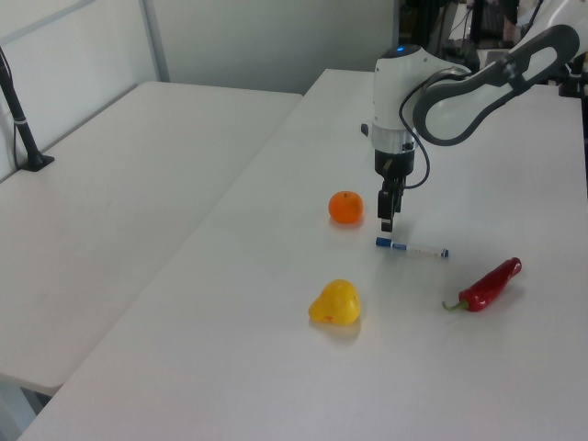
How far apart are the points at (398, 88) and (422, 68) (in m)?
0.051
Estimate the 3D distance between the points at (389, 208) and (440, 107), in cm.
24.5
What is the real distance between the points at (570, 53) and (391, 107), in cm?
28.2
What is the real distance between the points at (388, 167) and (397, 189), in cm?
5.7
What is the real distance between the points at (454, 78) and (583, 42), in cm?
18.7
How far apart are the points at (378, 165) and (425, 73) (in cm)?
19.2
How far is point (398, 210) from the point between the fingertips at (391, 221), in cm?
3.5
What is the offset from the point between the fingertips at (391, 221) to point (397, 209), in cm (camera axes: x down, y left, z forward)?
-2.5, -1.5, 2.0
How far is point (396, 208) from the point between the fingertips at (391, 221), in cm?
3.6
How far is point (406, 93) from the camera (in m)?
0.950
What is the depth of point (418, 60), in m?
0.932
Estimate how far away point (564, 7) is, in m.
0.807
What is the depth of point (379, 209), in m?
1.059
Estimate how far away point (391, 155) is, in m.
1.055
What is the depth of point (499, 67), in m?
0.828
